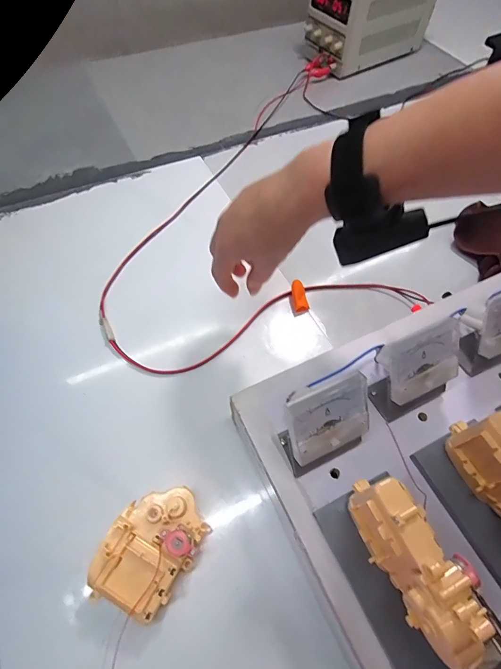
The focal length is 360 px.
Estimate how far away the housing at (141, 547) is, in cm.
31.0
